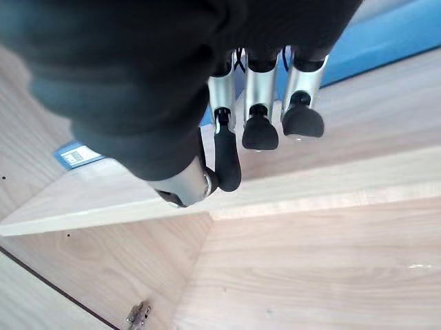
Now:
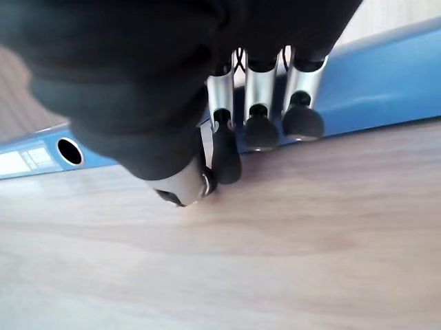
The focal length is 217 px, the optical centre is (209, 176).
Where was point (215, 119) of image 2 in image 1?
on the gripper
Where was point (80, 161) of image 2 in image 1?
hidden
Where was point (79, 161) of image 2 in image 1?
hidden
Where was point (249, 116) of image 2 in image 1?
on the gripper
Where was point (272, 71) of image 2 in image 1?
on the gripper
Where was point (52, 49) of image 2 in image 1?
on the gripper
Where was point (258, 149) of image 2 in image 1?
moved
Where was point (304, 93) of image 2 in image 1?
on the gripper
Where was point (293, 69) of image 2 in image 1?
on the gripper
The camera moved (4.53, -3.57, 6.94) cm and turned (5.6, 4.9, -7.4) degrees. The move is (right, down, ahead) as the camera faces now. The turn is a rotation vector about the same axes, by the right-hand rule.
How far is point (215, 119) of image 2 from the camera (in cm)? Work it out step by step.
Match in image 1: it moves with the camera, so can't triangulate
Depth ~ 13.7 cm
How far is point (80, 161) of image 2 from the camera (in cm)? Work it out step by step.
Match in image 1: hidden, so can't triangulate
Depth ~ 23.7 cm
